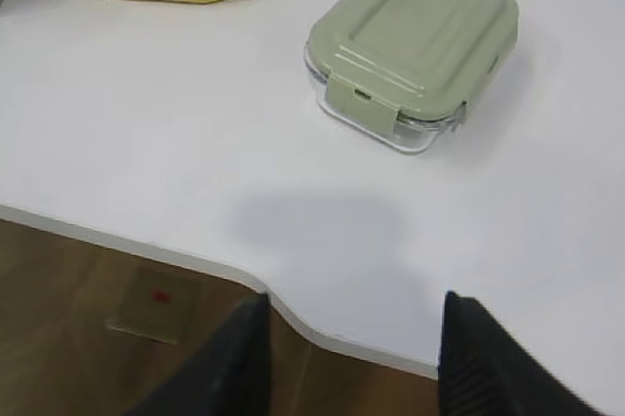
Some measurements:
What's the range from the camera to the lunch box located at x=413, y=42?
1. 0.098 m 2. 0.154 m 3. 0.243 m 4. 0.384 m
4
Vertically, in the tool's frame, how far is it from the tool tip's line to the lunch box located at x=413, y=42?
up by 0.007 m
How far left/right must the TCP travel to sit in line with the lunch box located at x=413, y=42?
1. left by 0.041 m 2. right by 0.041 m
2
